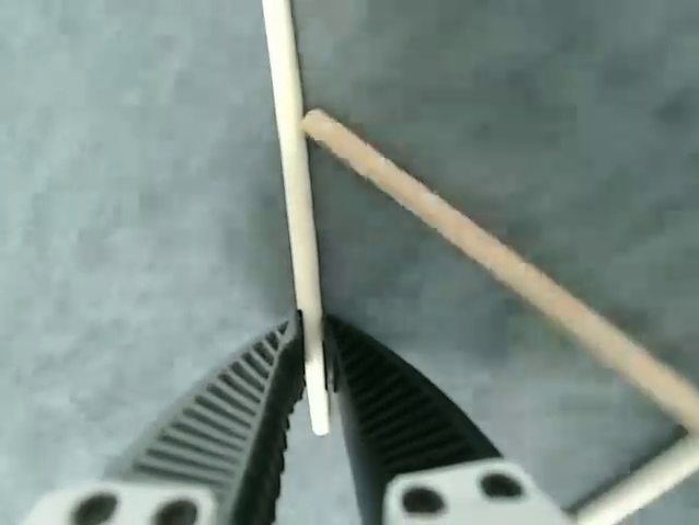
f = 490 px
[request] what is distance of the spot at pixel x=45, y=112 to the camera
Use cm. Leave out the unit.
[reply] 13.2
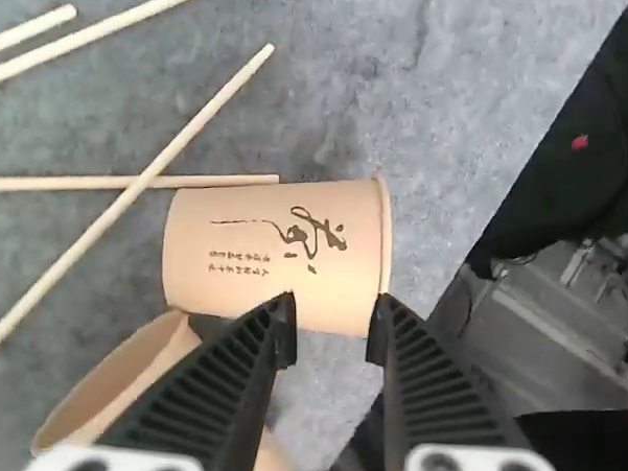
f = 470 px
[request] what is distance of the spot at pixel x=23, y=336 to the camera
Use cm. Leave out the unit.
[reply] 22.5
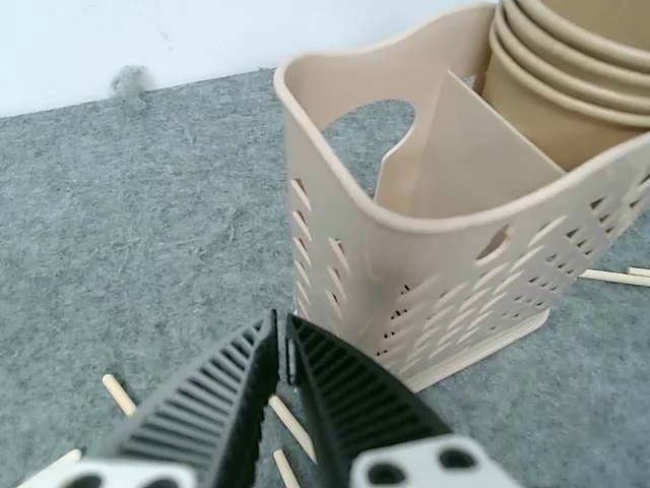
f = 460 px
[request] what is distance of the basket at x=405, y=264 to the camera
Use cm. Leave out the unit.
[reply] 11.3
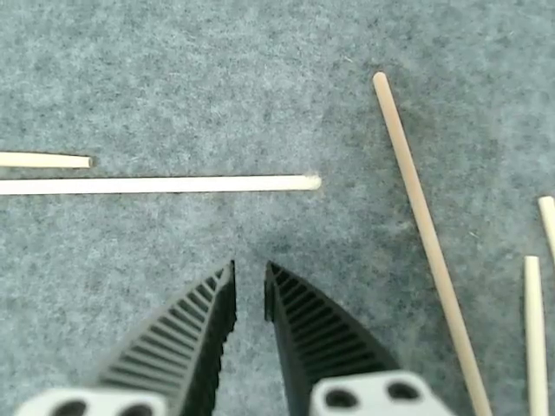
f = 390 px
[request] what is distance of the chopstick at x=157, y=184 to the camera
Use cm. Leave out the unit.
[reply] 18.0
